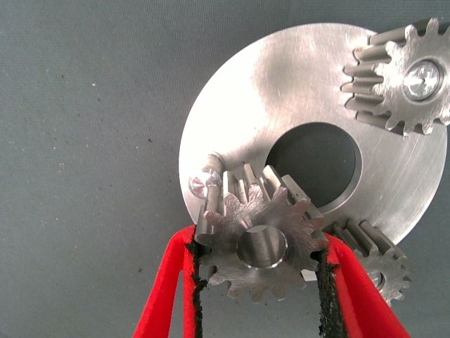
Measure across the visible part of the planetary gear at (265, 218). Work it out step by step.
Physical size ≈ 4.0 cm
Edge pixels: (241, 291), (280, 177)
Size in the image = sqrt((280 - 241)^2 + (291 - 177)^2) = 120 px
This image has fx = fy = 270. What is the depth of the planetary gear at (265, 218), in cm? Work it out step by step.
Depth = focal length * physical size / size in the image = 270 * 4.0 / 120 = 9.0 cm
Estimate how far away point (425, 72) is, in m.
0.096
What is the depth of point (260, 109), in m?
0.125
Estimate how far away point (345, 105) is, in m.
0.124
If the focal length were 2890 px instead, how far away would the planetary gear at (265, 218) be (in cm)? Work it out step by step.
Depth = focal length * physical size / size in the image = 2890 * 4.0 / 120 = 96.3 cm
